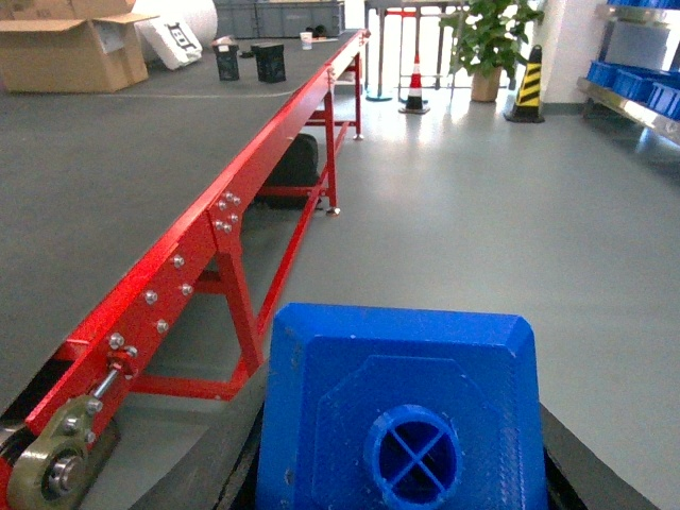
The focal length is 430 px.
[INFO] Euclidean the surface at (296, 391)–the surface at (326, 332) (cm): 1.0
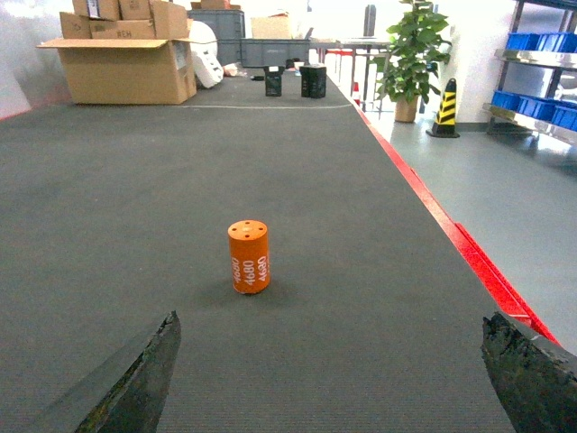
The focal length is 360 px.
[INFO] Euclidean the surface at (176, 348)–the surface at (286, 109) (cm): 139.5
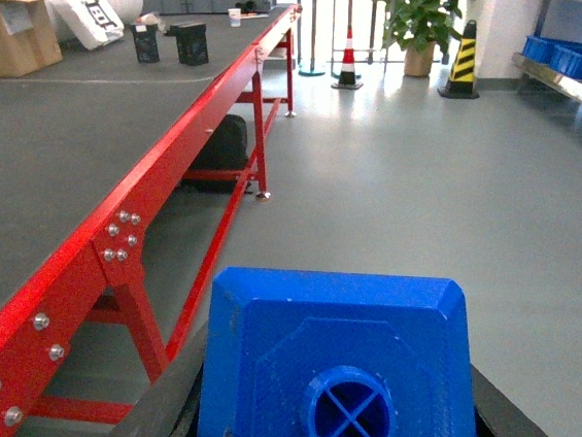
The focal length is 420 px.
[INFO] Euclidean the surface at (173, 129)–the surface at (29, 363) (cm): 63.8
